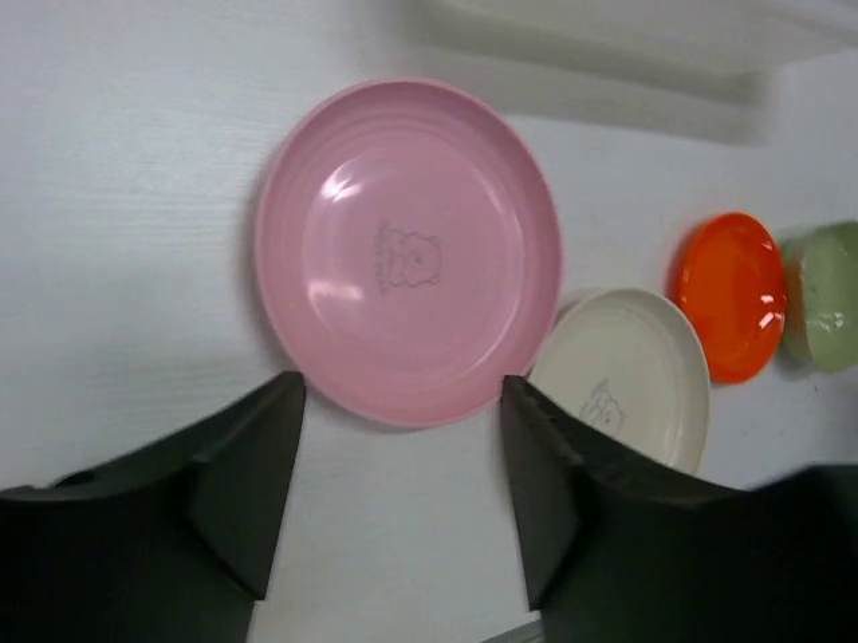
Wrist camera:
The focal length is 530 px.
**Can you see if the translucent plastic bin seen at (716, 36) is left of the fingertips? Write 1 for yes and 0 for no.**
0

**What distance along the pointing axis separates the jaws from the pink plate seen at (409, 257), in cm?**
15.5

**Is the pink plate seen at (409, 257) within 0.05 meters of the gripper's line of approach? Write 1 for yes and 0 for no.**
0

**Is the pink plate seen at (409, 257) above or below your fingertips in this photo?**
above

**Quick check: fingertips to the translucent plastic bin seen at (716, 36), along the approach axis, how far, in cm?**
29.4

